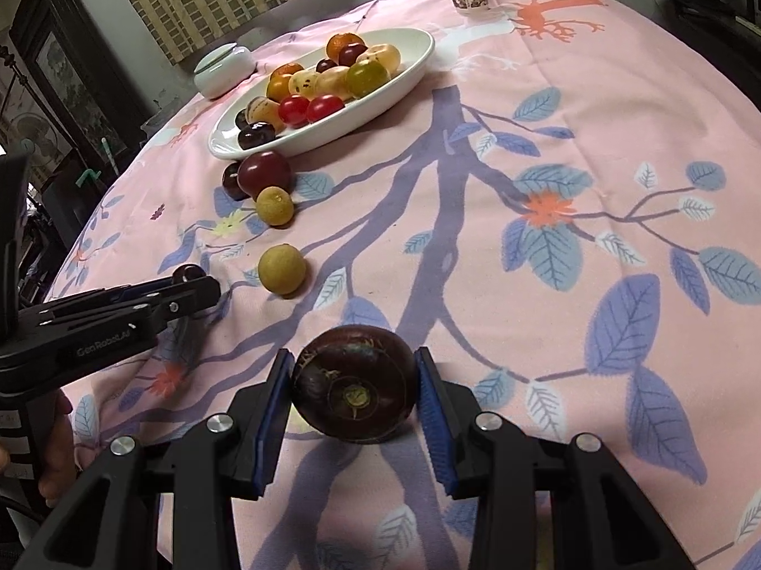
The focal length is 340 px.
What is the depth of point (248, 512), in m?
0.103
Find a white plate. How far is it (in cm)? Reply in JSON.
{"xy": [414, 43], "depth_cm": 30.1}
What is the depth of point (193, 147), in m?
0.448
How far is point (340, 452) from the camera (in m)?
0.115
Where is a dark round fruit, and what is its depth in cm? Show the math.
Location: (355, 378)
Edges: (292, 384), (417, 384)
Span in pixels = 417 − 292 = 125 px
True span ≈ 4.0 cm
Distance = focal length × true span / span in pixels = 340 × 4.0 / 125 = 10.9 cm
